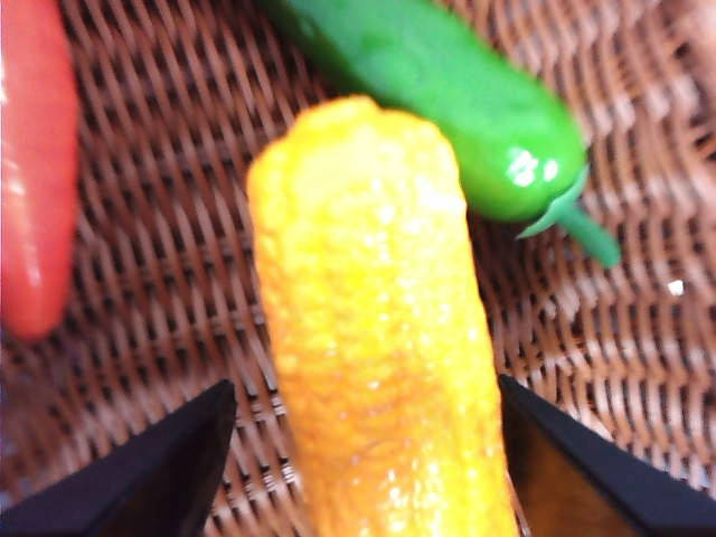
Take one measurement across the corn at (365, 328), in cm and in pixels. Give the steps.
Physical size ≈ 4.3 cm
Edge pixels: (272, 345), (481, 307)
Size in the image = √((481 − 272)² + (345 − 307)²) = 212 px
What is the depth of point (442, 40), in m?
0.12
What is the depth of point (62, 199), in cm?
11.7
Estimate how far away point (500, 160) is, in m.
0.11
